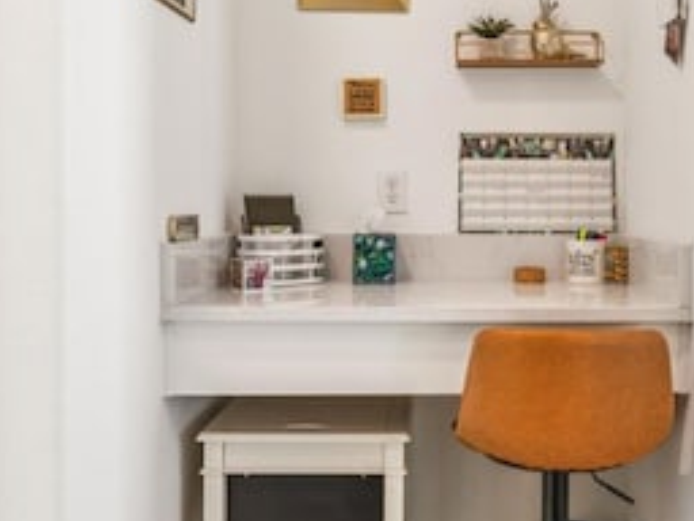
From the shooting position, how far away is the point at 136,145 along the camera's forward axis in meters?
1.81

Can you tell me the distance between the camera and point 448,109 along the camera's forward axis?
2545 mm

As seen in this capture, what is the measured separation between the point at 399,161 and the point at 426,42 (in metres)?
0.35

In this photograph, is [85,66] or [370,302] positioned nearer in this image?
[85,66]

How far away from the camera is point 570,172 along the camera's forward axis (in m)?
2.52

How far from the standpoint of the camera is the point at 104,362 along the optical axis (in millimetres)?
1656

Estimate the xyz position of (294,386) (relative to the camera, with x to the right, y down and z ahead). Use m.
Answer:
(-0.11, 0.27, 1.96)

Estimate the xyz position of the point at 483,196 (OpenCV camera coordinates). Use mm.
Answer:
(401, -186, 2547)

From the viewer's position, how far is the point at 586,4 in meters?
2.49

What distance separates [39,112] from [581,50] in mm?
1498

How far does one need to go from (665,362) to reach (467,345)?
427mm

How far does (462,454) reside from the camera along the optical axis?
2560mm

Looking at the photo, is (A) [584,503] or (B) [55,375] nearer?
(B) [55,375]

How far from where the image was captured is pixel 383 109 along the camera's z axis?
2546 millimetres

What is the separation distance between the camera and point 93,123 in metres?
1.60

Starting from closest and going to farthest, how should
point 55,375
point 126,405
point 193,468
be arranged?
point 55,375 → point 126,405 → point 193,468

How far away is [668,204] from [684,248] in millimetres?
189

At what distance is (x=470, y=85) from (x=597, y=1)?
0.45 meters

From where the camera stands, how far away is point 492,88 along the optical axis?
253 cm

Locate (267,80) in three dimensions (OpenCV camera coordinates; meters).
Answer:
(-0.22, -0.52, 2.57)

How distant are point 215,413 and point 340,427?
413 millimetres

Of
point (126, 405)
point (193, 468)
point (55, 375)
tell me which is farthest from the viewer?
point (193, 468)
